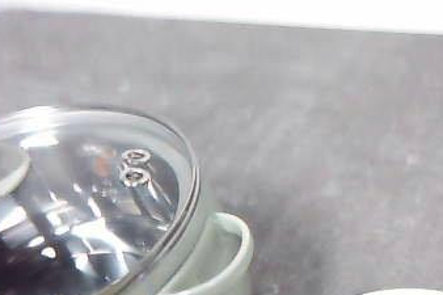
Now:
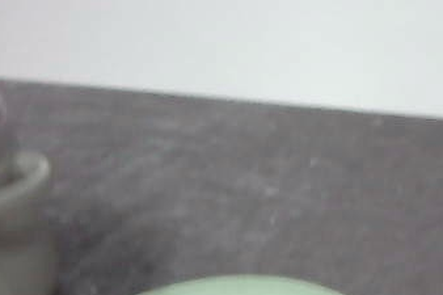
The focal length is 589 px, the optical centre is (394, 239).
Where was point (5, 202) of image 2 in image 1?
[226, 285]
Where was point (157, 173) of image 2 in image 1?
[304, 139]
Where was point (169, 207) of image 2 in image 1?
[322, 184]
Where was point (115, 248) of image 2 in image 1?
[285, 236]
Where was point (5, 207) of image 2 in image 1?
[226, 289]
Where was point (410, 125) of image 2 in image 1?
out of view
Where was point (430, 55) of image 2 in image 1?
out of view
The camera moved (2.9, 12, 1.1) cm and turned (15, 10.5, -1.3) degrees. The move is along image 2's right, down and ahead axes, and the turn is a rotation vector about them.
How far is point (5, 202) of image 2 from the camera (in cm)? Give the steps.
In image 1: (226, 285)
Lens distortion: small
Without the rotation = (226, 285) rotated by (-15, -10.5, 1.3) degrees = (83, 452)
Parallax in y = 452 − 202 = 250 px
Pixels from centre = 452 − 239 = 213 px
Depth = (focal length × move down − pixels from centre × move ahead) / parallax = (589 × 12 − 213 × 1.1) / 250 = (7068 − 234.3) / 250 = 6833.7 / 250 = 27.3 cm
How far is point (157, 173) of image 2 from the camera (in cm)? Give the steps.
In image 1: (304, 139)
Lens distortion: small
Without the rotation = (304, 139) rotated by (-15, -10.5, 1.3) degrees = (191, 290)
Parallax in y = 290 − 173 = 117 px
Pixels from centre = 290 − 239 = 51 px
Depth = (focal length × move down − pixels from centre × move ahead) / parallax = (589 × 12 − 51 × 1.1) / 117 = (7068 − 56.1) / 117 = 7011.9 / 117 = 59.9 cm
